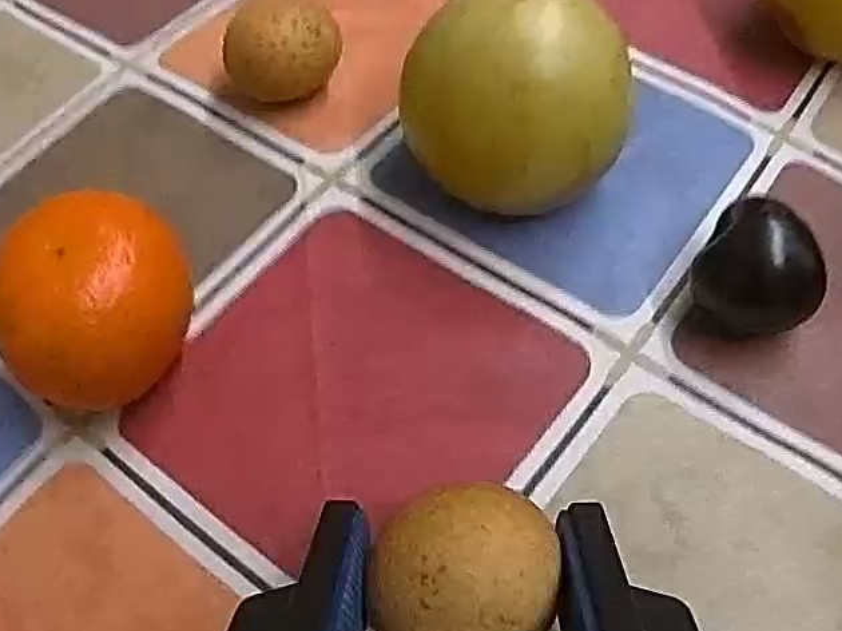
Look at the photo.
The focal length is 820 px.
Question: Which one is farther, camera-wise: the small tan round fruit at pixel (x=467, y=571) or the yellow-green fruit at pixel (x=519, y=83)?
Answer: the yellow-green fruit

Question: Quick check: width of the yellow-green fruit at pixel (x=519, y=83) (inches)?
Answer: 1.9 in

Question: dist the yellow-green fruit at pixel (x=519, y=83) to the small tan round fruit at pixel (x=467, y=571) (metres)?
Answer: 0.088 m

